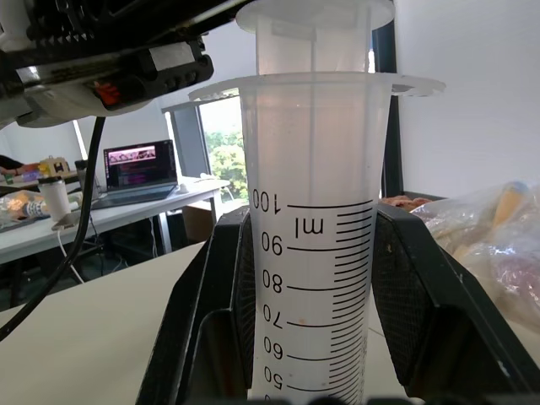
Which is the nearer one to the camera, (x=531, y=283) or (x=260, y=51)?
(x=260, y=51)

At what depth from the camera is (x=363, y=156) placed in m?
0.073

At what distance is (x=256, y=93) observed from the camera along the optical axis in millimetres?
72

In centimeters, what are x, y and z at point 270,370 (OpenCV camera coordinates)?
(0.1, 4.6, 9.1)

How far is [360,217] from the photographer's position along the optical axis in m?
0.076

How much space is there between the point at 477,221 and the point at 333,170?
17.06 inches

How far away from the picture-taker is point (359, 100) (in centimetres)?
7.0

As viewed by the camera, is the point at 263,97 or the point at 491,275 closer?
the point at 263,97

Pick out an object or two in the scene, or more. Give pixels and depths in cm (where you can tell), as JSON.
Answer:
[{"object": "laptop", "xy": [139, 173]}, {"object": "syringe", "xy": [312, 254], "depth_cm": 7.6}]

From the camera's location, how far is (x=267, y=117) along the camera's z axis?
7.2cm

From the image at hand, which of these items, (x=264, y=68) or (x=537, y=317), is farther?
(x=537, y=317)

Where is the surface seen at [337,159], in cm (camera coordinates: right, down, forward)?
(1.6, -0.9, 7.1)

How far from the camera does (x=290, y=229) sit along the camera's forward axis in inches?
2.96

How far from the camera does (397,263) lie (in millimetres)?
70

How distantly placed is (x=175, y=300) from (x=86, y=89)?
0.092 metres

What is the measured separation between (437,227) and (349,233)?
41.1 centimetres

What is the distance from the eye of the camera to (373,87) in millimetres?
70

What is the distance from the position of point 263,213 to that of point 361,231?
0.076 ft
